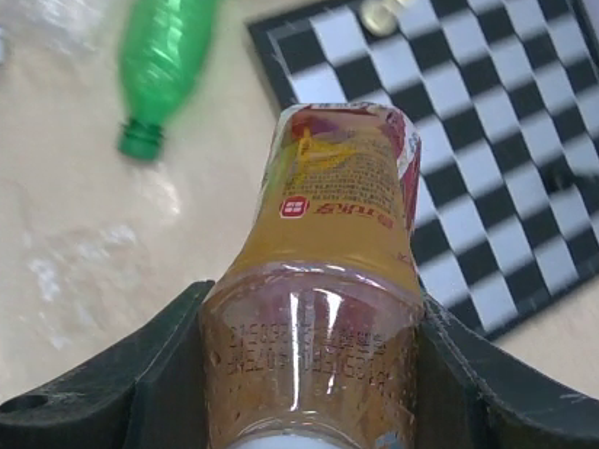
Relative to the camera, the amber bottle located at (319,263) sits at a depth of 0.119 m.
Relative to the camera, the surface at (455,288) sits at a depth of 0.465 m.
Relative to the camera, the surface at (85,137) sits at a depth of 0.410 m.
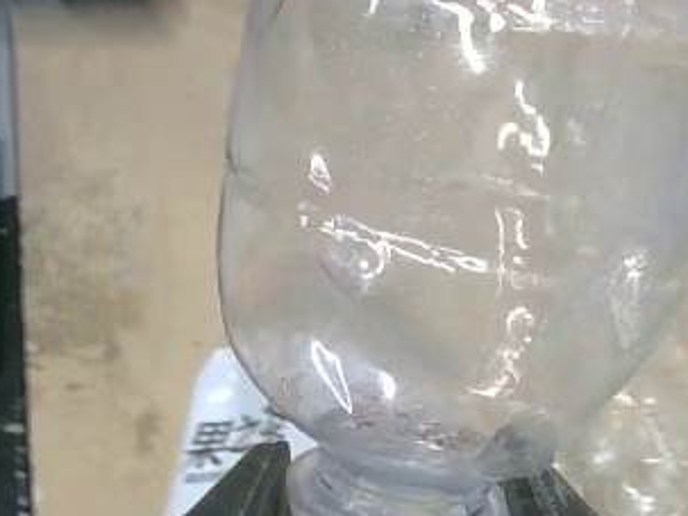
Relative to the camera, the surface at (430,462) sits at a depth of 0.108 m.
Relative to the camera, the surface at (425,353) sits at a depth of 0.106 m.
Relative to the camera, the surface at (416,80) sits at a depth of 0.103 m.
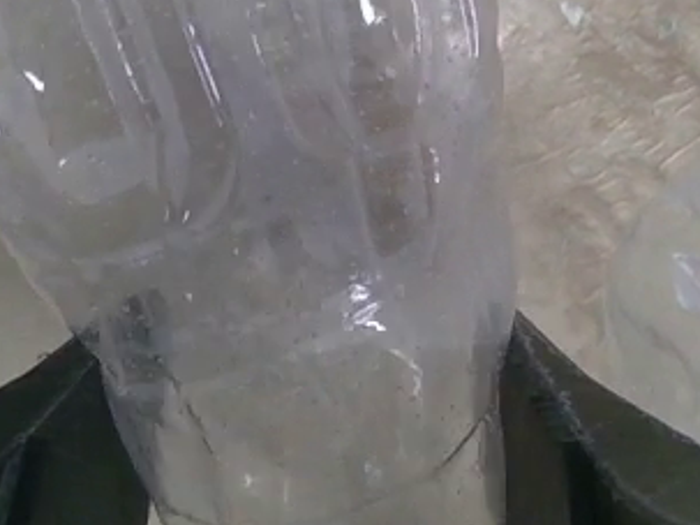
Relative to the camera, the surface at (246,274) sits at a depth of 0.134 m.
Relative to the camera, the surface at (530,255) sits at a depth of 0.176 m.
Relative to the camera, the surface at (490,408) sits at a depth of 0.147 m.
